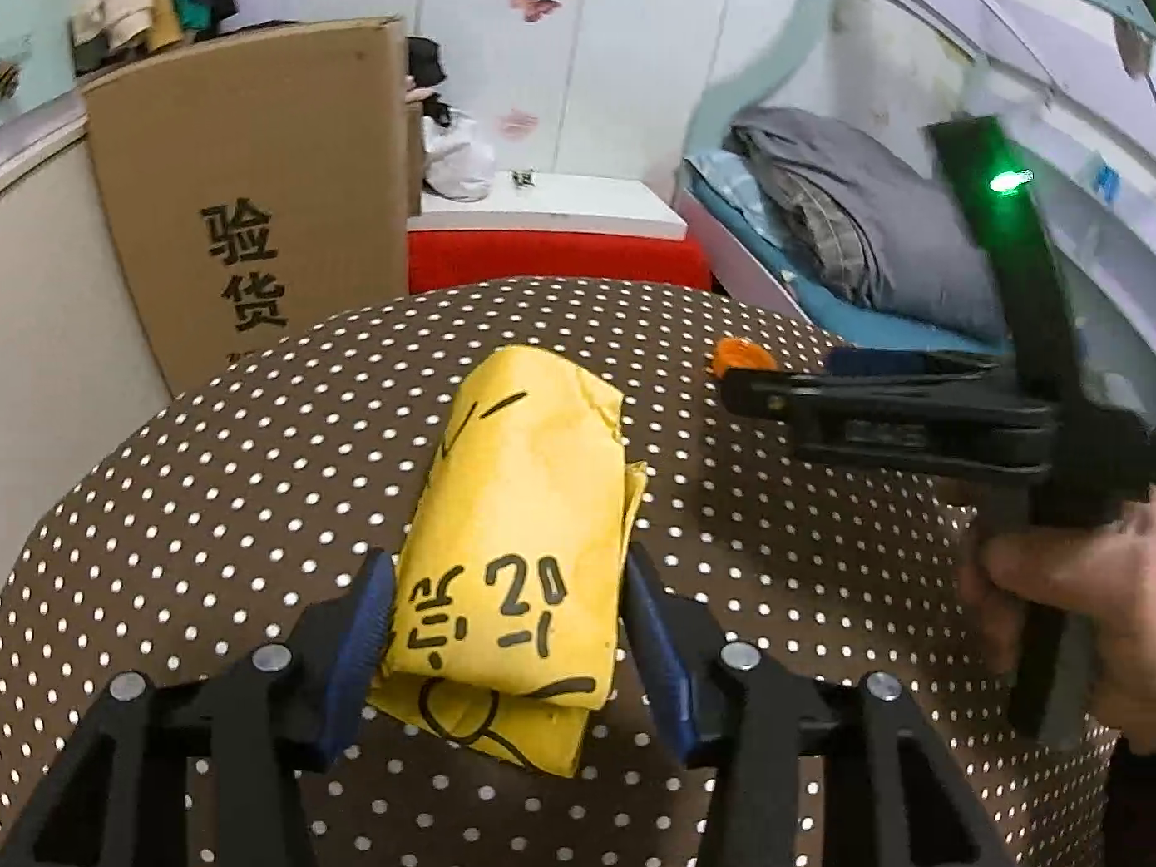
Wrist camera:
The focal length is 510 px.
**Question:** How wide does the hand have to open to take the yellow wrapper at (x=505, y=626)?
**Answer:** Around 4.8 centimetres, I'd say.

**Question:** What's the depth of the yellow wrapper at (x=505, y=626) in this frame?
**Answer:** It's 9.4 centimetres away.

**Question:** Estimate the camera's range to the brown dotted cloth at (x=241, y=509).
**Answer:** 15.3 centimetres, roughly.

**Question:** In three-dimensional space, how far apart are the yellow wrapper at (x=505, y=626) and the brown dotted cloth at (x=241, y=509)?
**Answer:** Around 10.6 centimetres, point to point.

